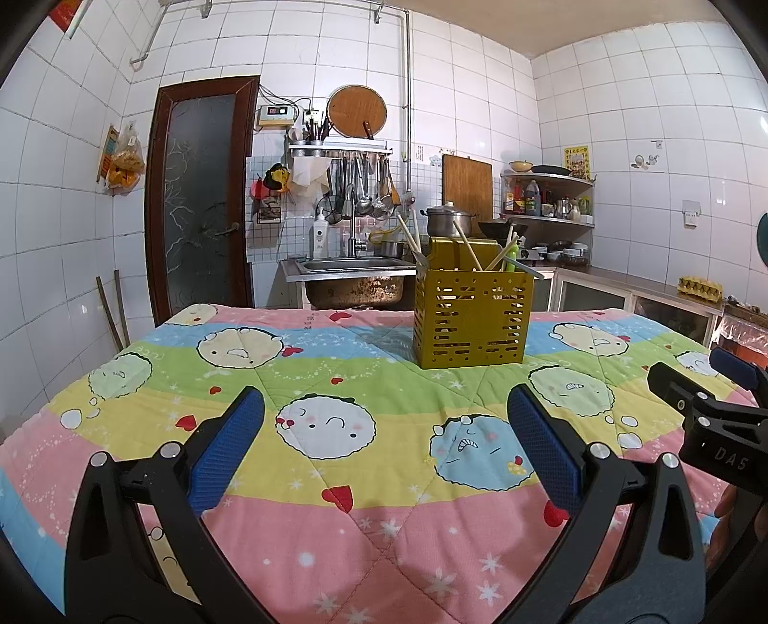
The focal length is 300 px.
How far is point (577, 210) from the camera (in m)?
1.750
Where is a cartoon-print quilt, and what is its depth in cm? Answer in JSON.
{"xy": [385, 492], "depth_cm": 18.2}
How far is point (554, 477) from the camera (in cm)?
6.5
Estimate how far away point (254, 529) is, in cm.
13.7
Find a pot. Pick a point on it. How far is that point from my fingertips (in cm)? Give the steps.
Where the fingertips would meet: pixel (383, 383), depth ≈ 13.1 cm
Pot: pixel (444, 220), depth ≈ 148.2 cm
Forward = object depth - fingertip depth = 148.2 - 13.1 = 135.1 cm
Right of the fingertips ≈ 31.3 cm
Down from the fingertips ≈ -48.1 cm
Straight-line distance = √(forward² + right² + down²) = √(135.1² + 31.3² + (-48.1)²) = 146.8 cm
